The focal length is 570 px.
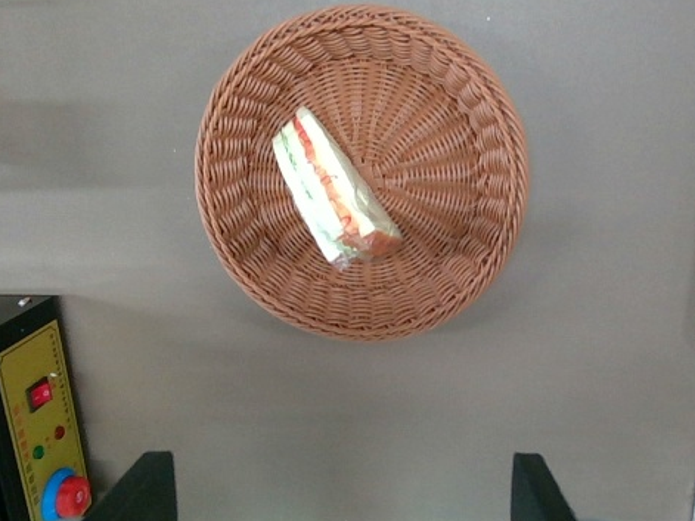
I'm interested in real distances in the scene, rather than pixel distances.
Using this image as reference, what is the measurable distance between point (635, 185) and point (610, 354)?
6.93 inches

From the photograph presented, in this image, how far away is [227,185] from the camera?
1.759 ft

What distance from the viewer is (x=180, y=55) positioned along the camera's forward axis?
544mm

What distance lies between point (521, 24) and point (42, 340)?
54.9cm

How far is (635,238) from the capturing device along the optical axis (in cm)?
53.7

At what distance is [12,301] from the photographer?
1.961ft

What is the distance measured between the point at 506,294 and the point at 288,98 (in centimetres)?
28.3

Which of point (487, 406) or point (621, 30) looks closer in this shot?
point (621, 30)

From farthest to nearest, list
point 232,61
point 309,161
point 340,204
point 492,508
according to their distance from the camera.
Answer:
point 492,508 > point 232,61 > point 309,161 > point 340,204

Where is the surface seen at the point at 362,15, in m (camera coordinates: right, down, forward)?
(0.012, -0.196, 0.462)

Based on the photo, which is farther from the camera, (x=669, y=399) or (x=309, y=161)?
(x=669, y=399)

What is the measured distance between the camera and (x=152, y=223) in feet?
1.940

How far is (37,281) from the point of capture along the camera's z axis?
62.3cm

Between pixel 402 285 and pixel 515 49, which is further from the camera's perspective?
pixel 402 285

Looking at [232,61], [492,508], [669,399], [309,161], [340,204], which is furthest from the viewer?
[492,508]

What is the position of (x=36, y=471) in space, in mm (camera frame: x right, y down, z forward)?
(-301, 205, 570)

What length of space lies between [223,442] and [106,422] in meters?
0.134

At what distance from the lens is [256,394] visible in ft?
2.069

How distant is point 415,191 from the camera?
0.538 meters

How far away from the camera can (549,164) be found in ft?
1.736

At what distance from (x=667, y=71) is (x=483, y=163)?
0.183 m

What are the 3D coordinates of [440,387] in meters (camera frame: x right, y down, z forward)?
(0.100, 0.136, 0.603)

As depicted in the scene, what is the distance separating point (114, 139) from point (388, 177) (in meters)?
0.268
